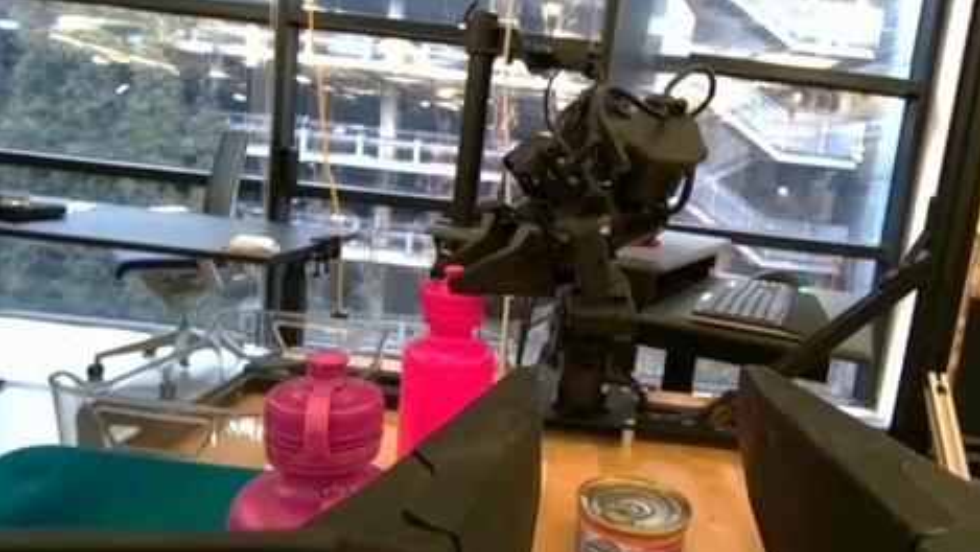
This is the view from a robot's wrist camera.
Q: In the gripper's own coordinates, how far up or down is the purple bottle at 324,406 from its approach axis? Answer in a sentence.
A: For the arm to point straight at the purple bottle at 324,406, its up/down shift in the gripper's own frame is 8.1 cm down.
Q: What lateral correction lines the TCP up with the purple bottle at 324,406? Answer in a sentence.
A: The lateral offset of the purple bottle at 324,406 from the gripper fingertips is 10.6 cm left.
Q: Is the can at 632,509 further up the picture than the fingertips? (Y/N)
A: N.
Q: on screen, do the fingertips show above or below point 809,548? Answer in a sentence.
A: In the photo, the fingertips are above point 809,548.
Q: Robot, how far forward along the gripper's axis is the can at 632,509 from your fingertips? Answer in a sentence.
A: The along-axis distance from the fingertips to the can at 632,509 works out to 31.5 cm.
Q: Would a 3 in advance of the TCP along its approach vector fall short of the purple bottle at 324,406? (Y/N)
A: Y.
